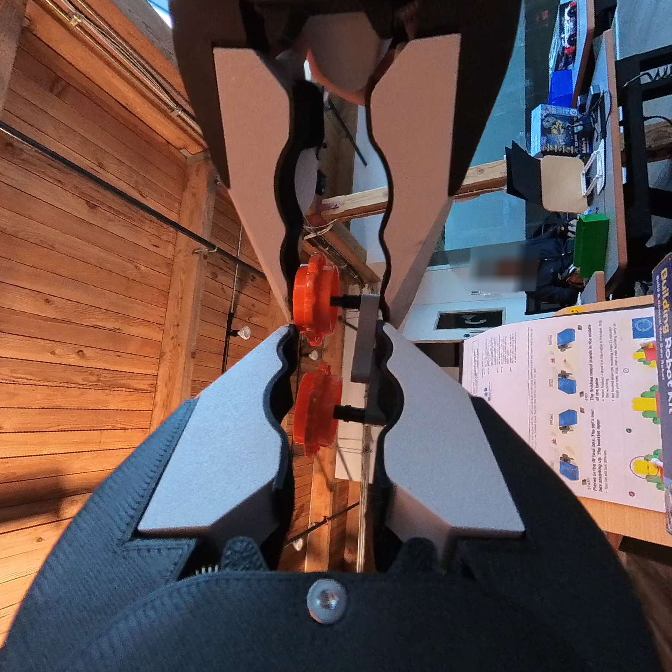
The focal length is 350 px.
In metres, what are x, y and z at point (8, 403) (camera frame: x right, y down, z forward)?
(-1.708, 0.363, 1.817)

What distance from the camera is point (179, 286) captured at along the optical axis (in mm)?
2681

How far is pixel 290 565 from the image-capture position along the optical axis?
12.986 ft

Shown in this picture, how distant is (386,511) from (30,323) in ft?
8.220

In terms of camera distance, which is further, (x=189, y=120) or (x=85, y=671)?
(x=189, y=120)

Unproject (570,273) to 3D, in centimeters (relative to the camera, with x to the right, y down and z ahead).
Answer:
(144.4, -37.4, 215.4)

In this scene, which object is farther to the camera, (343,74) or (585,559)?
(343,74)

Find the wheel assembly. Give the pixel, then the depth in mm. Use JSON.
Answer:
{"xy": [366, 347], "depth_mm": 140}

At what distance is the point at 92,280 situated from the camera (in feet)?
7.327

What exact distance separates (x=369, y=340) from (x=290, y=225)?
2.12 inches

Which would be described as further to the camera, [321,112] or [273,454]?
[321,112]

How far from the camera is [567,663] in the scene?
4.1 centimetres

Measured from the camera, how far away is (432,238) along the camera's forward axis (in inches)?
4.98

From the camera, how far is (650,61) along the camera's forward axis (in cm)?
189.3

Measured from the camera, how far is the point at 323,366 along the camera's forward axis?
5.68 inches

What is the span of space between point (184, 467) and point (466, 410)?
0.068 metres

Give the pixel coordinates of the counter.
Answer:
(601,518)

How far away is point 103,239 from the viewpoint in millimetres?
2309

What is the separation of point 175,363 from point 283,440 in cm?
270.3
